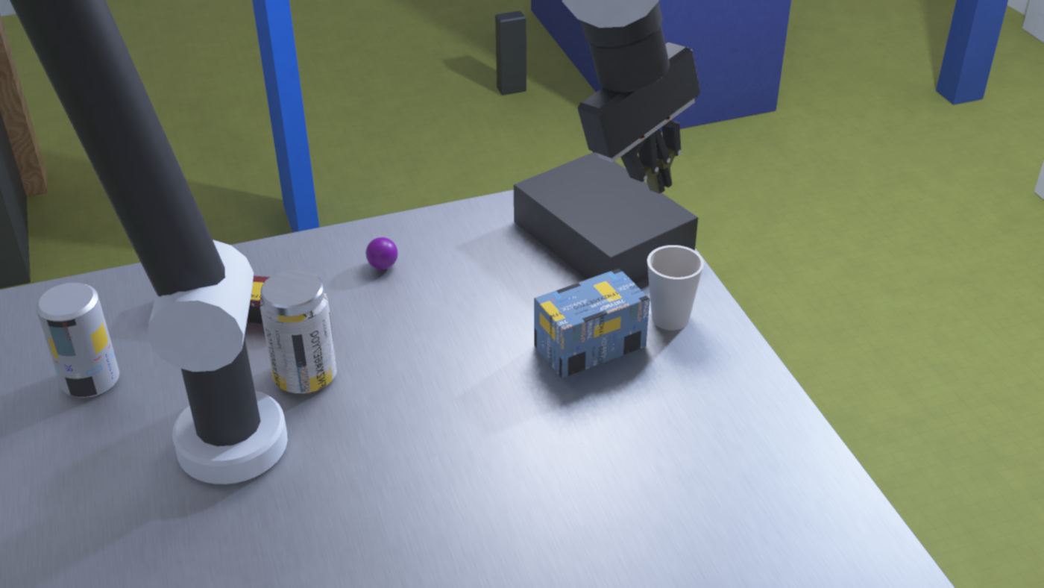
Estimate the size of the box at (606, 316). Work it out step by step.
Actual size ~ 14.4 cm
Edges: (534, 343), (649, 301)
Size in pixels = sqrt((649 - 534)**2 + (343 - 301)**2) = 122 px
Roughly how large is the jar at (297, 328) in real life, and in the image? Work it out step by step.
Actual size ~ 14.2 cm
Edges: (288, 270), (308, 392)
Size in pixels = sqrt((308 - 288)**2 + (392 - 270)**2) = 124 px
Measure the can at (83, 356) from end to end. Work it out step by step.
Actual size ~ 13.3 cm
Edges: (61, 284), (96, 395)
Size in pixels = sqrt((96 - 61)**2 + (395 - 284)**2) = 116 px
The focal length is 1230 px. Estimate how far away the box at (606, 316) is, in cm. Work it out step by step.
Depth = focal length * actual size / size in pixels = 1230 * 14.4 / 122 = 145.2 cm
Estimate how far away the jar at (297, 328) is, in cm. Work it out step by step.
Depth = focal length * actual size / size in pixels = 1230 * 14.2 / 124 = 140.9 cm
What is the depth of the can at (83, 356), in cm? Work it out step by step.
Depth = focal length * actual size / size in pixels = 1230 * 13.3 / 116 = 141.0 cm
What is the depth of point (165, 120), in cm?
357.2
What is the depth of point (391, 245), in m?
1.578
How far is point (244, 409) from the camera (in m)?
1.285
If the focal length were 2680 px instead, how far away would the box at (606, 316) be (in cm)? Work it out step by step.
Depth = focal length * actual size / size in pixels = 2680 * 14.4 / 122 = 316.3 cm
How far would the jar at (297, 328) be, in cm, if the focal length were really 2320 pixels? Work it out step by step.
Depth = focal length * actual size / size in pixels = 2320 * 14.2 / 124 = 265.7 cm
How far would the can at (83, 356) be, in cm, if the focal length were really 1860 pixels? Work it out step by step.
Depth = focal length * actual size / size in pixels = 1860 * 13.3 / 116 = 213.3 cm
